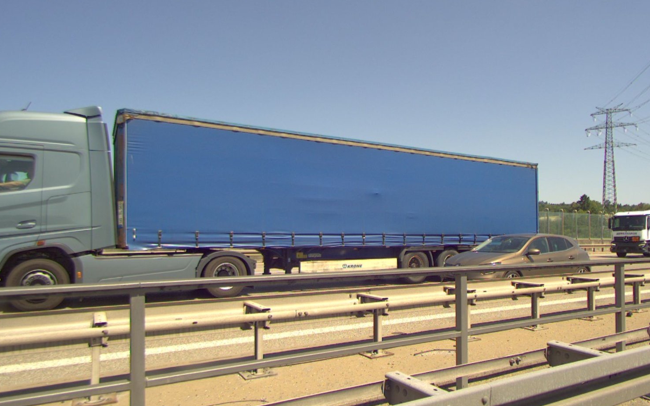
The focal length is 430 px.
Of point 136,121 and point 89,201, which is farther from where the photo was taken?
point 136,121

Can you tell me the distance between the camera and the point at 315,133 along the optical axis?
11.5 meters

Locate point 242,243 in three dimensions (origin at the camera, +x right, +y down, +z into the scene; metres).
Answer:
(-1.94, 0.92, 10.37)

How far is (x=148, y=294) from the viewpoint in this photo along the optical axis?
9394 millimetres

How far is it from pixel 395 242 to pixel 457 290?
7.03 m

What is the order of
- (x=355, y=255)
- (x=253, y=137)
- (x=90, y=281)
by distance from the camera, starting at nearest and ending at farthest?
1. (x=90, y=281)
2. (x=253, y=137)
3. (x=355, y=255)

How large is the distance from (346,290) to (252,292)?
227 centimetres

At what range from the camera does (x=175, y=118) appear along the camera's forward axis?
991 cm

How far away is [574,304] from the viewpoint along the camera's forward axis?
7386 mm

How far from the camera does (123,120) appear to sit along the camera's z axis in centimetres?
939

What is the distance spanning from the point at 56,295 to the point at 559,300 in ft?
36.6

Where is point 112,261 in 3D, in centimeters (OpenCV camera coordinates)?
(-436, 117, 908)

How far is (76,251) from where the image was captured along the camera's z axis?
28.9ft

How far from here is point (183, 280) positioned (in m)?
9.64

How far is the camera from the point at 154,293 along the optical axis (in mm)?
9462

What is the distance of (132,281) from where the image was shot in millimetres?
9244

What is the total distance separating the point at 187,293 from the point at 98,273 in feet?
7.21

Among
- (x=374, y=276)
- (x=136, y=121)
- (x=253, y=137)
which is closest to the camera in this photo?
(x=136, y=121)

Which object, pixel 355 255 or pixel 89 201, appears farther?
pixel 355 255

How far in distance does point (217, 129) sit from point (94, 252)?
3.61 meters

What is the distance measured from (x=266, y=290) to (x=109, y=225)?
368cm

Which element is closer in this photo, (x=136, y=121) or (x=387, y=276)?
(x=136, y=121)

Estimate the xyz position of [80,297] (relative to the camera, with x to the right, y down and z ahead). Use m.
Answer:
(-5.40, 2.03, 9.81)
